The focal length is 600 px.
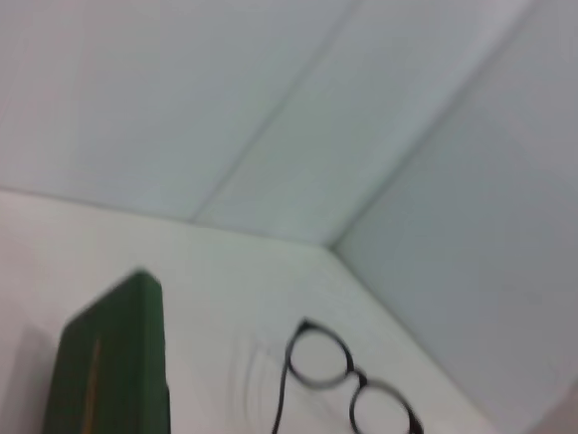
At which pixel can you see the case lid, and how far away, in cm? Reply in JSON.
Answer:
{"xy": [119, 372], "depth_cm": 29.1}

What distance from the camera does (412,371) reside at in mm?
825

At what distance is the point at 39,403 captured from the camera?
13.18 inches

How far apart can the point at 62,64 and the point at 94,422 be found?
0.25 m

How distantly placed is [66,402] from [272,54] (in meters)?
0.36

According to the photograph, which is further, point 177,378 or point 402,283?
point 402,283

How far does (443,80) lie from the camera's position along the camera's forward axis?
0.83 m

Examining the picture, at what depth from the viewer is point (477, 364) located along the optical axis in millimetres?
884

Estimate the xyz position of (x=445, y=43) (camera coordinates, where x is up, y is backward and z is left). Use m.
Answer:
(0.215, -0.756, -0.193)

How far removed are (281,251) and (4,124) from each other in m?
0.47

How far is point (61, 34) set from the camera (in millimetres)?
398

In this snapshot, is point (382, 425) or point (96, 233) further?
point (382, 425)

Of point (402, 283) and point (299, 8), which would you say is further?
point (402, 283)

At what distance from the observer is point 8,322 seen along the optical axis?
0.37 m

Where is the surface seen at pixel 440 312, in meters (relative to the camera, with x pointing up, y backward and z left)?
(-0.142, -0.909, -0.225)

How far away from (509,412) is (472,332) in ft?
0.39

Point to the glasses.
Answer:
[361,379]

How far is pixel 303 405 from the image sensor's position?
0.54 meters

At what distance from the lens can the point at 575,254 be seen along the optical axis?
0.84m
